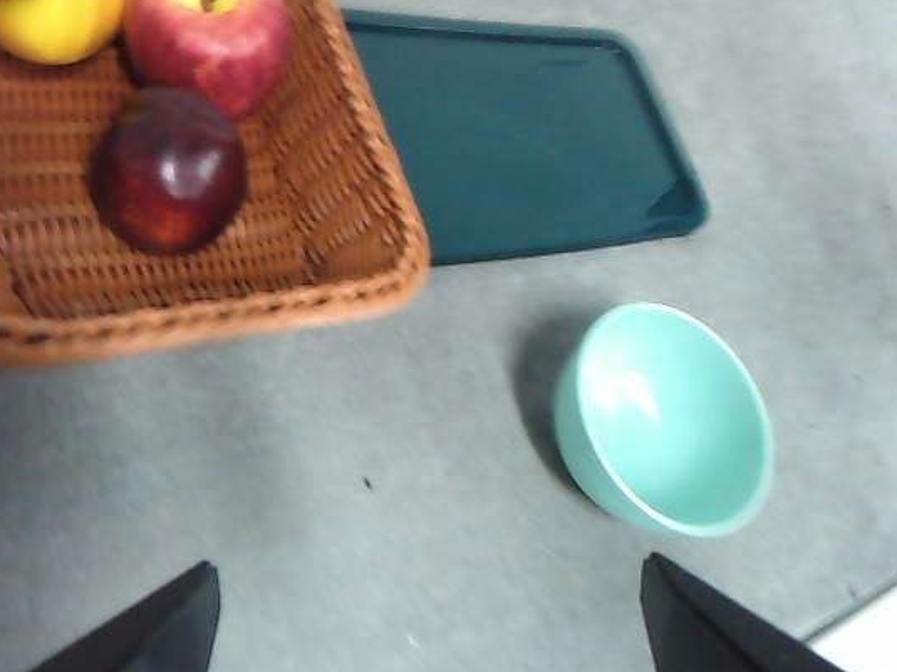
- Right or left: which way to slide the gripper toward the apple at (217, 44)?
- left
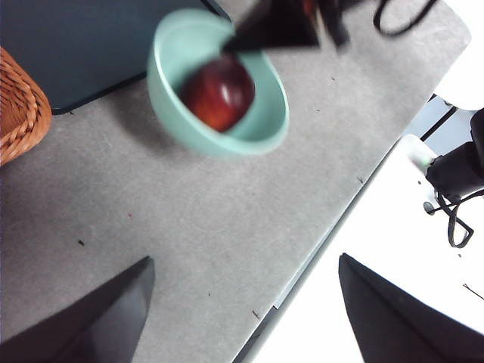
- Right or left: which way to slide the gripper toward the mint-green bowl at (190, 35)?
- left
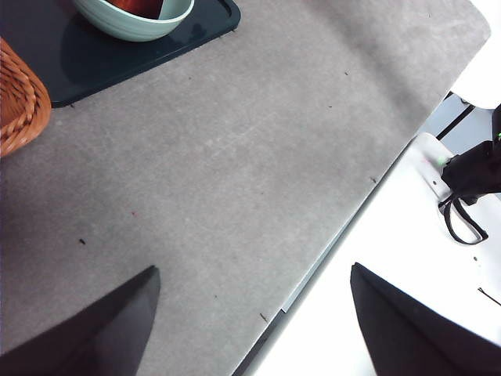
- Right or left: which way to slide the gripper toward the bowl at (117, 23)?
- left
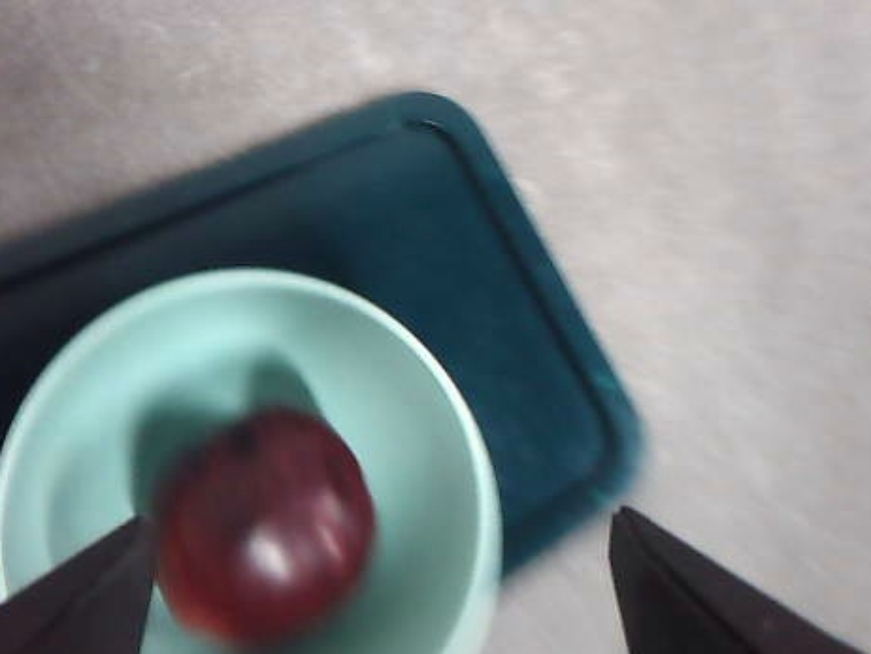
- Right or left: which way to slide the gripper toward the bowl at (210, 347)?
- left
